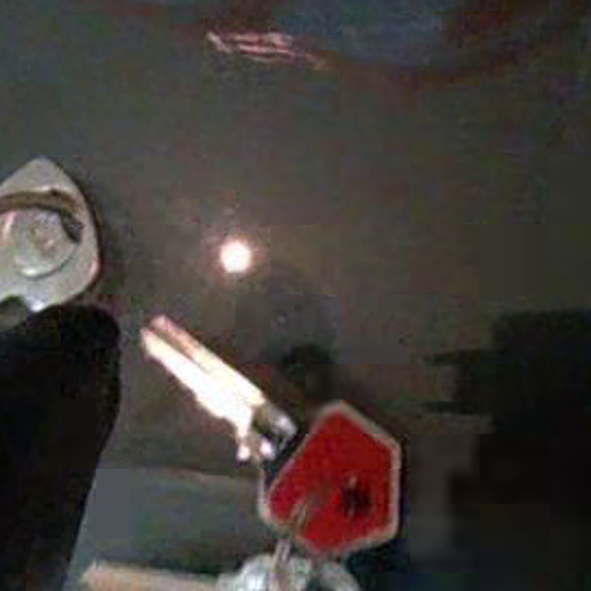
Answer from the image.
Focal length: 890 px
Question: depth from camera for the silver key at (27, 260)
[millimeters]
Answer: Roughly 141 millimeters.

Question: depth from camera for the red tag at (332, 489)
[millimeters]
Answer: Roughly 134 millimeters.

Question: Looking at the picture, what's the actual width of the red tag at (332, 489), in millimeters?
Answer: Roughly 19 millimeters.

